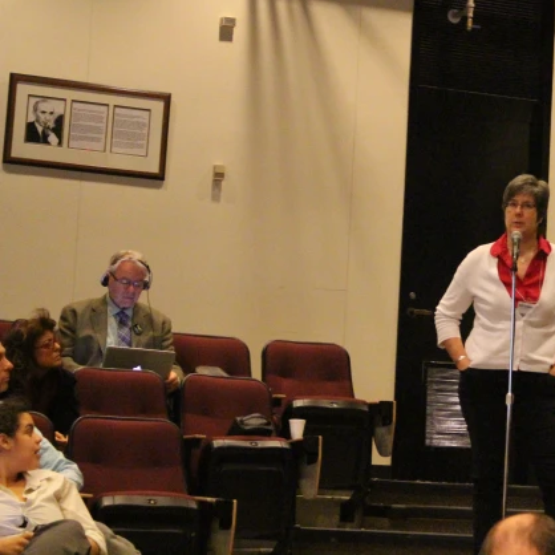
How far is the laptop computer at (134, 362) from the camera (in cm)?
1122.3
